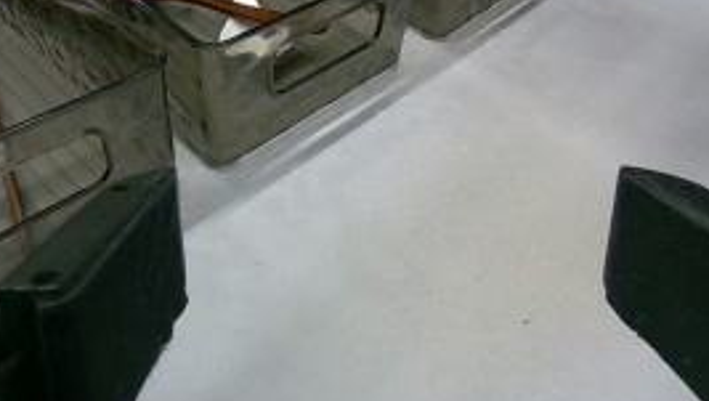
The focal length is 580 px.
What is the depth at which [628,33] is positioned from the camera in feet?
1.404

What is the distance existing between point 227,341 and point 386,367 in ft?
0.213

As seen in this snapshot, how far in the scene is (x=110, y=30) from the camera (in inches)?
10.07

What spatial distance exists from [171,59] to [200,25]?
0.401 ft

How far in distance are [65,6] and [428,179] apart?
205 mm

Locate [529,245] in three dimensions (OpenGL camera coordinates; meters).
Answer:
(0.086, -0.022, -0.285)

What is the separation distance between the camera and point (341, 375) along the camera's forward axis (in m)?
0.232

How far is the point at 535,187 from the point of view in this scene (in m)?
0.311

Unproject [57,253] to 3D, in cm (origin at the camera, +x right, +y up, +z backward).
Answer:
(-3.7, -0.7, -7.2)

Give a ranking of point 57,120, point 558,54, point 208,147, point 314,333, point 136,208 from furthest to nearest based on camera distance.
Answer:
point 558,54
point 208,147
point 314,333
point 57,120
point 136,208

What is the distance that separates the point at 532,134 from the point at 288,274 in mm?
172

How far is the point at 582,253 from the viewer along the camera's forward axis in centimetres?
28.6

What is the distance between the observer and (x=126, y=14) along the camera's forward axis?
0.262m

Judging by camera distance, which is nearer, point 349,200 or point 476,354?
point 476,354

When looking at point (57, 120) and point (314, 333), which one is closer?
point (57, 120)

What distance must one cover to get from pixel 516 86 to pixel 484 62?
0.029 meters

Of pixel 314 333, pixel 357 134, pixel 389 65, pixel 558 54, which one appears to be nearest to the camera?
pixel 314 333

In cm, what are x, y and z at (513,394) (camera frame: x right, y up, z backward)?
(6.4, -7.7, -23.5)

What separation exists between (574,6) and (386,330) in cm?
32.8

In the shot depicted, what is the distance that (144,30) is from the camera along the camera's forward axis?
10.22 inches

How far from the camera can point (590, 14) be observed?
1.441ft

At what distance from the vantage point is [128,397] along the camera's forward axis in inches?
3.14

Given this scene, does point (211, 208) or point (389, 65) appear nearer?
point (211, 208)
